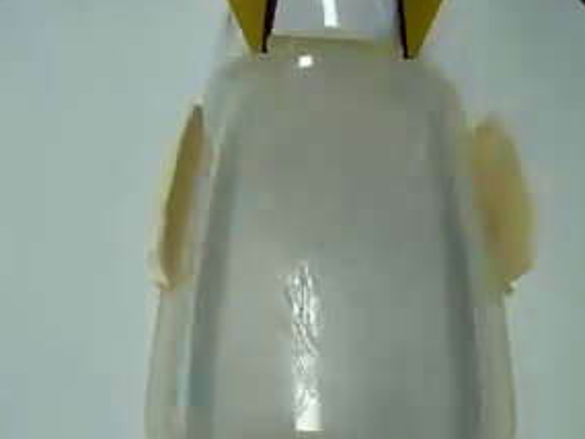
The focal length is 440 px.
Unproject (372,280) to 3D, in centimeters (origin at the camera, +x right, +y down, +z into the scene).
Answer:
(3.0, 2.3, 16.1)

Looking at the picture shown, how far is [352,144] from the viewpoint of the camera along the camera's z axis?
0.20 m

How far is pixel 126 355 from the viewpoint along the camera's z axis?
0.16 meters

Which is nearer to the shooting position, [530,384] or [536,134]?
[530,384]

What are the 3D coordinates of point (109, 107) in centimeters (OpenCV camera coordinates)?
(-11.0, -7.0, 24.0)

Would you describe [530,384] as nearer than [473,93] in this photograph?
Yes

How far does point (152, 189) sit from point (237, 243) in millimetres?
59

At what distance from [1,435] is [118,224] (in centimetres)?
11.6

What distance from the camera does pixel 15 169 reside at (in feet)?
0.75

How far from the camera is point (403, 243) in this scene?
0.17 metres

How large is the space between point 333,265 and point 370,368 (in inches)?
1.66

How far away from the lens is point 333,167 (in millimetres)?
190

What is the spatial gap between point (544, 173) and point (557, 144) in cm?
2.5

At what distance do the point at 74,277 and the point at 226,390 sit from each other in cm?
9.4

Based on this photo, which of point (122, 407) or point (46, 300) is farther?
point (46, 300)

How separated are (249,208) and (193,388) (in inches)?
3.02

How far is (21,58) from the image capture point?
0.30 meters

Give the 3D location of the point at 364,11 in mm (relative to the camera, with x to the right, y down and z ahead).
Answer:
(44, -142, 266)

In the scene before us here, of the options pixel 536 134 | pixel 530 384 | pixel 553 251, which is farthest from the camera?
pixel 536 134

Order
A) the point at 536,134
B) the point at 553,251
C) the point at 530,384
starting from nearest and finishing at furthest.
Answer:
the point at 530,384, the point at 553,251, the point at 536,134

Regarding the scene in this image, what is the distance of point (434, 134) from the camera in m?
0.20

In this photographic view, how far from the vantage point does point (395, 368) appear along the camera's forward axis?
144 mm

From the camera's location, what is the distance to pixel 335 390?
0.14 m
